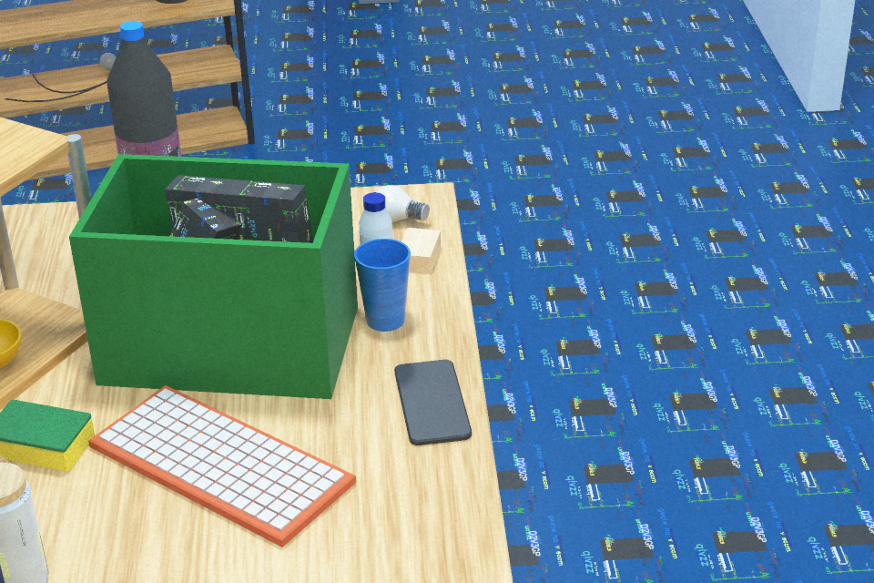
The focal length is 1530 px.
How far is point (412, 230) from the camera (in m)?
2.161
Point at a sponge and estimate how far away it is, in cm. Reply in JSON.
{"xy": [44, 434], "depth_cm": 178.9}
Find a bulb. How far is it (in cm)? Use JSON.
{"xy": [402, 205], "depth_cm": 220.1}
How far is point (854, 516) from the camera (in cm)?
258.5
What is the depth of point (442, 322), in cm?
202.2
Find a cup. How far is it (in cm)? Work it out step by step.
Pixel: (383, 281)
Edges: (382, 239), (382, 331)
Size in pixels = 331 - 239 = 92 px
Physical size ~ 12.0 cm
Distance = focal length * physical size / size in pixels = 1530 * 12.0 / 92 = 199.6 cm
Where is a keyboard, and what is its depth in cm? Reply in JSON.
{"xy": [224, 465], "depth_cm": 176.6}
